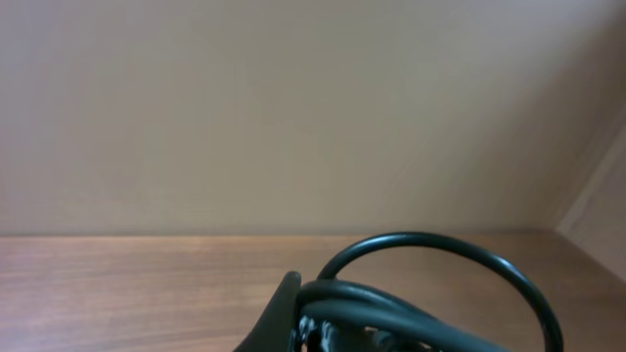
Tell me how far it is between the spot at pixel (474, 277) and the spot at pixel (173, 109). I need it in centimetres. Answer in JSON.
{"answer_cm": 68.0}
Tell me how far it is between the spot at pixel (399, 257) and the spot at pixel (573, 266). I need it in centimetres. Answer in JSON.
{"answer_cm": 43.8}
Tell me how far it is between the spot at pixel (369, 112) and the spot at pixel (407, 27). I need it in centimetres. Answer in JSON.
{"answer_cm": 16.0}
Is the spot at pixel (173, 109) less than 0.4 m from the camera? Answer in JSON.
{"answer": false}
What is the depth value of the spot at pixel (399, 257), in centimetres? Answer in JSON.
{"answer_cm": 69.0}
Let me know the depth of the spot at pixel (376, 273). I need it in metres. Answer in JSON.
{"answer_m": 0.637}
